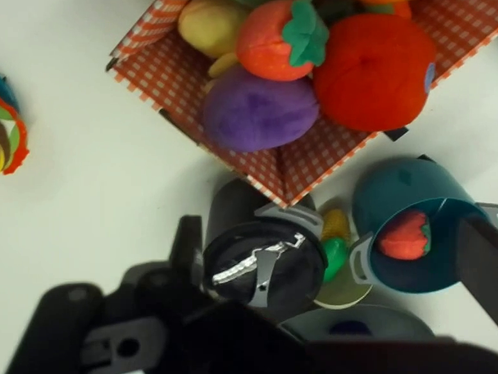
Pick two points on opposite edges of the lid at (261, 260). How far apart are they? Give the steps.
Physical span ≈ 10.7 cm
Endpoints: (210, 243), (322, 282)
Span in the image = √((322 - 210)² + (282 - 243)²) = 119 px
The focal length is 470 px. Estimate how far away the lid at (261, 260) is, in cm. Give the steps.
Distance = focal length · physical span / span in the image = 470 · 10.7 / 119 = 42.3 cm
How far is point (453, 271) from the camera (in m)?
0.460
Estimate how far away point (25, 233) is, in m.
0.508
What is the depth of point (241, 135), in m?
0.319
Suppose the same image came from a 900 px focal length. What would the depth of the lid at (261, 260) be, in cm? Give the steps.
Distance = focal length · physical span / span in the image = 900 · 10.7 / 119 = 80.9 cm
